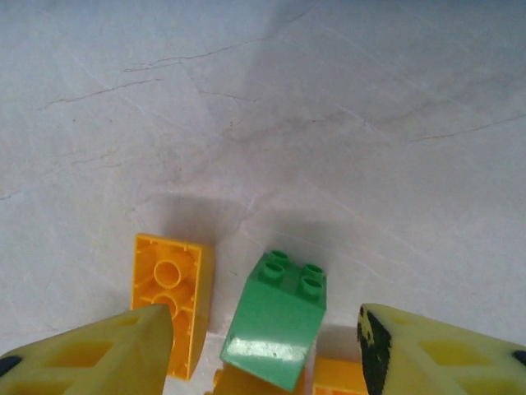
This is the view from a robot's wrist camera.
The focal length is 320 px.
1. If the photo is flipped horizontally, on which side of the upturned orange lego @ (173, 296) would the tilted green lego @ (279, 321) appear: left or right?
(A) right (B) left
B
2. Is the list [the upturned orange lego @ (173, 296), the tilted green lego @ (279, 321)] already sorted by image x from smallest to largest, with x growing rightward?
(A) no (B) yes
B
